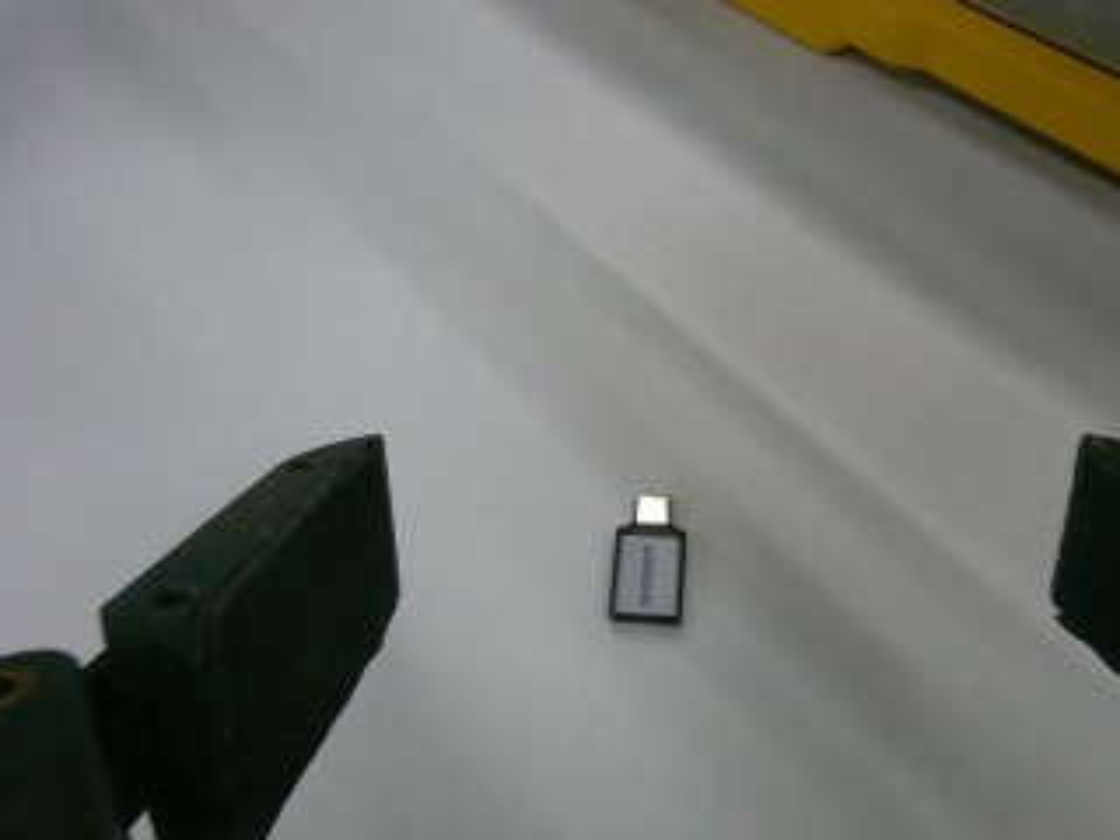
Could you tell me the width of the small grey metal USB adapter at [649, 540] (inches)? 0.5 inches
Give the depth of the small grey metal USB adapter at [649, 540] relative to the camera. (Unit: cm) 15.4 centimeters
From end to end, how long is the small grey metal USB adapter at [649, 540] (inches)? 1.0 inches
